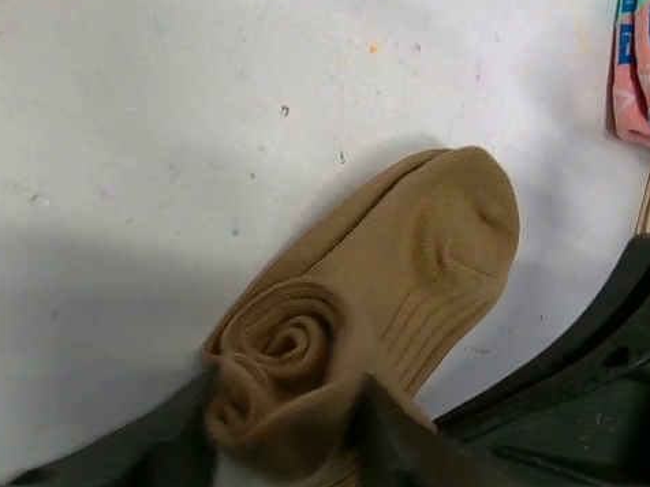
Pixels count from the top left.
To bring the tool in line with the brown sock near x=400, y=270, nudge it right.
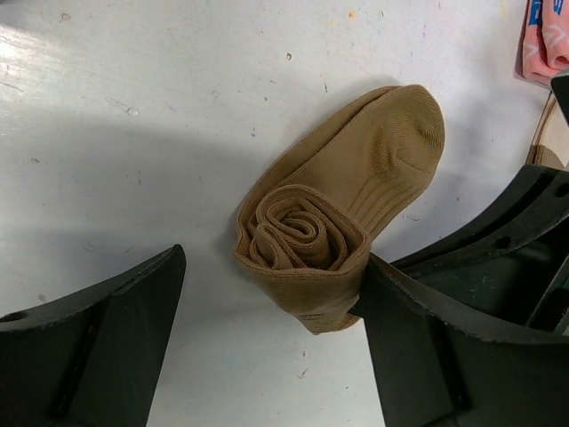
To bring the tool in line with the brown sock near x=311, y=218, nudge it right.
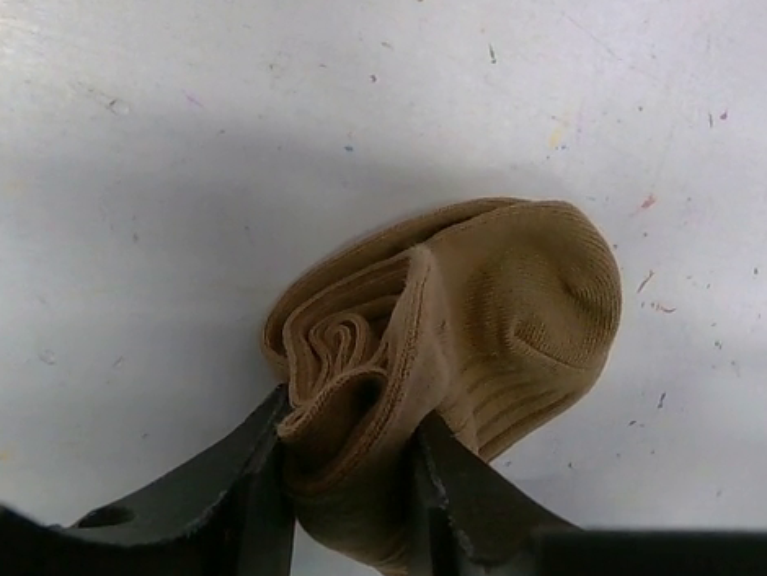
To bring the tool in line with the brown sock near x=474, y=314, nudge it right.
